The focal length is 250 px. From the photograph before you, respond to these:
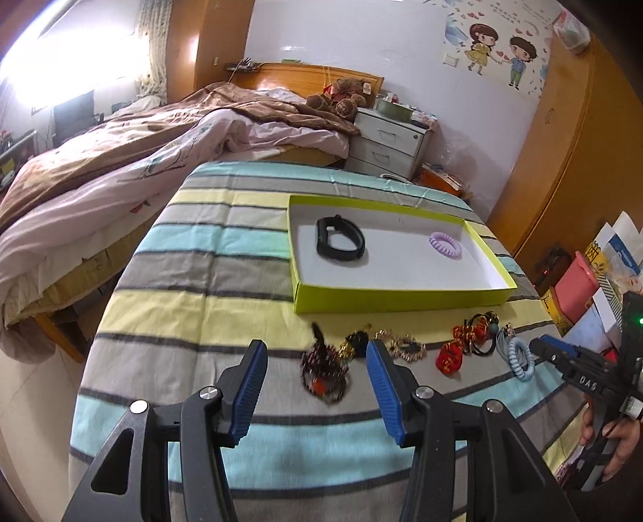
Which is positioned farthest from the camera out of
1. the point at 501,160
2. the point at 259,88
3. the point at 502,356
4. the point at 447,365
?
the point at 259,88

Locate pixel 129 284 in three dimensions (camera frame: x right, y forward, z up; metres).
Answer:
(-0.176, 0.180, -0.003)

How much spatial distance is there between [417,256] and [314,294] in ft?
0.55

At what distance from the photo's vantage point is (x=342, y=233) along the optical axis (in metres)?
0.29

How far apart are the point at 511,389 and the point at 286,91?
2062mm

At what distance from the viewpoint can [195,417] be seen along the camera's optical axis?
60 mm

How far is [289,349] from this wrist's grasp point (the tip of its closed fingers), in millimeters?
55

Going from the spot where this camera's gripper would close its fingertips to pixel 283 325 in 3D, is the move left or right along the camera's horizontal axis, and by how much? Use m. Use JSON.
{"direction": "left", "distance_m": 0.028}

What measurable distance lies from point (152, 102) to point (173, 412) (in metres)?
2.76

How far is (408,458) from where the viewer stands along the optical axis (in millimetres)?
129

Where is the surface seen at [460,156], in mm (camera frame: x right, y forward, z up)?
(956, 1308, 842)

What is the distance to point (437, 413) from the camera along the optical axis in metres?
0.06

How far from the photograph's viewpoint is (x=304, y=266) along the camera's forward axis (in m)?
0.24

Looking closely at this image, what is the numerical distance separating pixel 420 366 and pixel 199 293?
0.641 feet

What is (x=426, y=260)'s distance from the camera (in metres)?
0.29

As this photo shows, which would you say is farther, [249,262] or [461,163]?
[461,163]

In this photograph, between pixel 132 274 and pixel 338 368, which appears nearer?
pixel 338 368

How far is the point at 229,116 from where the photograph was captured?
622mm

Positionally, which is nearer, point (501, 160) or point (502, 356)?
point (502, 356)

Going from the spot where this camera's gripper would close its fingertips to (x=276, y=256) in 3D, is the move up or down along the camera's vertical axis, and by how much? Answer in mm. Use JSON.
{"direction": "up", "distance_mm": 60}

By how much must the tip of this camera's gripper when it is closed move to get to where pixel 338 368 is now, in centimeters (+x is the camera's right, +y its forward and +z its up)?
(1.4, 3.3, -2.6)

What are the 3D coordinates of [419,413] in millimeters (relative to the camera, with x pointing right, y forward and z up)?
(33, 69, -44)

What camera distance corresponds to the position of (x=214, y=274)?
0.21 meters

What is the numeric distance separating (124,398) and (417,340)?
0.787 ft

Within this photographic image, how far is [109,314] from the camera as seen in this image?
0.15m

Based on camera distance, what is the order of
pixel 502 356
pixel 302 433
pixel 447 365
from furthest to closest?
pixel 502 356, pixel 447 365, pixel 302 433

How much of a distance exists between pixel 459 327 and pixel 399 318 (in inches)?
2.61
